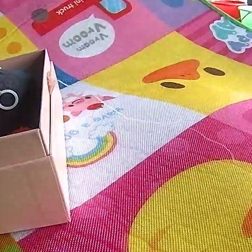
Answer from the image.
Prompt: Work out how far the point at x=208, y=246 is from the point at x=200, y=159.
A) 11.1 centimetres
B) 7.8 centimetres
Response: B

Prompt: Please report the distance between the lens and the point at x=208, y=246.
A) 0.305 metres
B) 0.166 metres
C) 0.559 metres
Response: B

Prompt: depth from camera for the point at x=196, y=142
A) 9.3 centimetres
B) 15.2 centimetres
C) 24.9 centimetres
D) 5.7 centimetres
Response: C

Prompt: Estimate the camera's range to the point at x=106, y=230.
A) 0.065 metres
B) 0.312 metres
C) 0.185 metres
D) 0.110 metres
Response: C

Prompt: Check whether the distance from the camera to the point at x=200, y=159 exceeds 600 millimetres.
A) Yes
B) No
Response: B

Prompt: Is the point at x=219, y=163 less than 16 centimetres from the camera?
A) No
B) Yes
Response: A

